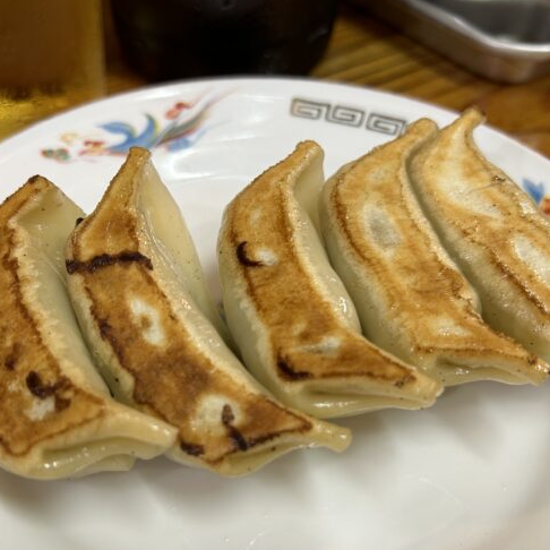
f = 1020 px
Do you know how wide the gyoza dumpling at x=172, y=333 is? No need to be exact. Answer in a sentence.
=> It measures about 3 centimetres.
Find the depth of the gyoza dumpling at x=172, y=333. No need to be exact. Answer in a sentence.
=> It's roughly 26 centimetres from the lens.
